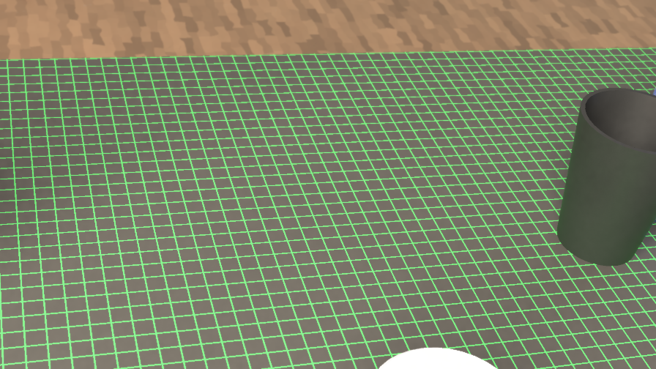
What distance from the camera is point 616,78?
879 millimetres

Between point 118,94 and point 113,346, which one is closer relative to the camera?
point 113,346

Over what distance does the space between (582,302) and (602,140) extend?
0.103 metres

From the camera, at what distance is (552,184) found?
733 millimetres

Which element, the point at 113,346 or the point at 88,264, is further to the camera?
the point at 88,264

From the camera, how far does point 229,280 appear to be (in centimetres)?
60.4

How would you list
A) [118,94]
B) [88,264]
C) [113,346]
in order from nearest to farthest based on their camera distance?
[113,346], [88,264], [118,94]

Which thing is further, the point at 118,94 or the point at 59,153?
the point at 118,94

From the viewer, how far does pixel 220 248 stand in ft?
2.055

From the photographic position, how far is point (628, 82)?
877 millimetres

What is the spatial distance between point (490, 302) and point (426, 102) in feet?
0.751

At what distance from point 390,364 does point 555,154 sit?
380mm

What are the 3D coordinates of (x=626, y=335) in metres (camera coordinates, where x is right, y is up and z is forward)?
(0.180, -0.091, 0.613)

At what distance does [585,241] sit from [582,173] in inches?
1.96

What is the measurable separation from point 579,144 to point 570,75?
0.254m

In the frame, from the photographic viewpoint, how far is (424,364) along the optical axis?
432mm

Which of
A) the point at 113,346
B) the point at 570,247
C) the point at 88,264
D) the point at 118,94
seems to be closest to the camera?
the point at 113,346

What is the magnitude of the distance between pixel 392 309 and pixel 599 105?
0.194 meters

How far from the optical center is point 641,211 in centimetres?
63.3

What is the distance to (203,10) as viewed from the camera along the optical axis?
2.761 metres

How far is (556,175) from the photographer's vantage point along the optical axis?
744 millimetres

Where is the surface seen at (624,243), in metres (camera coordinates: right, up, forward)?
(0.191, -0.038, 0.652)

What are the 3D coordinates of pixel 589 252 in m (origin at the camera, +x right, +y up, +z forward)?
(0.170, -0.045, 0.661)
